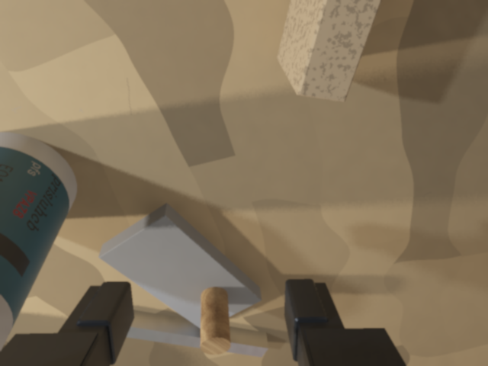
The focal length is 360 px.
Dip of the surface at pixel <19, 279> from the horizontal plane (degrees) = 90
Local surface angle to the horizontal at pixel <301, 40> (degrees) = 90
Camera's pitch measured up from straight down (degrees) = 35
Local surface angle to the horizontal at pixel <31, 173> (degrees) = 90
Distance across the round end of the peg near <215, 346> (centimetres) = 2.0
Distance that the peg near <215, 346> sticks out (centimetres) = 3.9
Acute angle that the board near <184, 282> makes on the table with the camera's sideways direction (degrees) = 55
